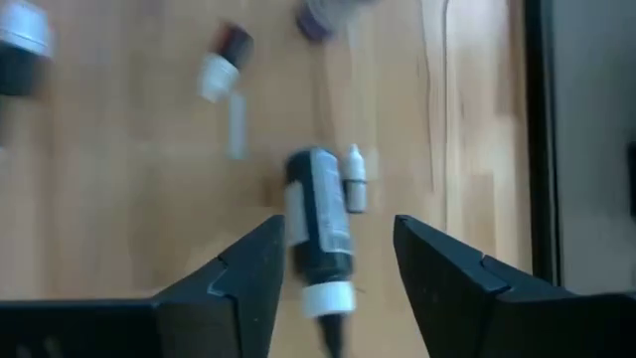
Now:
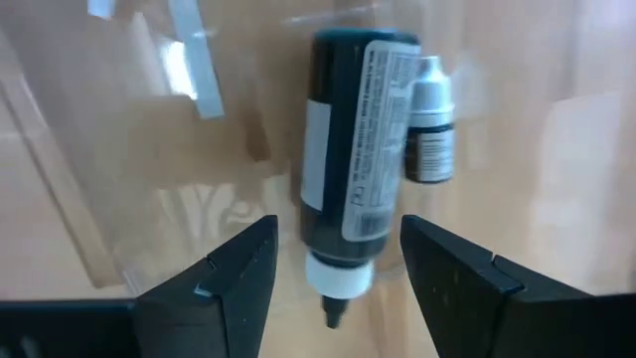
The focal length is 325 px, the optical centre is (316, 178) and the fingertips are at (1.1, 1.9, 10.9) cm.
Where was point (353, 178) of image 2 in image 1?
[320, 213]
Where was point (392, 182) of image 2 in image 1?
[342, 216]
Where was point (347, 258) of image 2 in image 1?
[330, 267]
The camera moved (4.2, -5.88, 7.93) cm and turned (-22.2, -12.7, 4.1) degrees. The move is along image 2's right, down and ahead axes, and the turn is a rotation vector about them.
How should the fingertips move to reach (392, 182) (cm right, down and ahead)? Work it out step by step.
In image 1: (342, 216)
Lens distortion: small
Without the rotation = (342, 216) rotated by (22.2, 12.7, -4.1) degrees = (418, 81)
Shift in y = 81 - 182 = -101 px
Pixels from centre = 81 - 178 = -97 px
Depth = (focal length * move down - pixels from centre * move ahead) / shift = (325 * (-5.88) - (-97) * 7.93) / (-101) = (-1911 - (-769.21)) / (-101) = -1141.79 / (-101) = 11.3 cm
Right of the camera = (x - centre x) * depth / focal length = (392 - 316) * 11.3 / 325 = 2.6 cm
Down from the camera = (y - centre y) * depth / focal length = (182 - 178) * 11.3 / 325 = 0.1 cm
Offset = (right, down, depth) - fingertips = (2.6, 0.1, 11.3) - (1.1, 1.9, 10.9) = (1.5, -1.8, 0.4) cm
Would the fingertips close on that exact spot? maybe
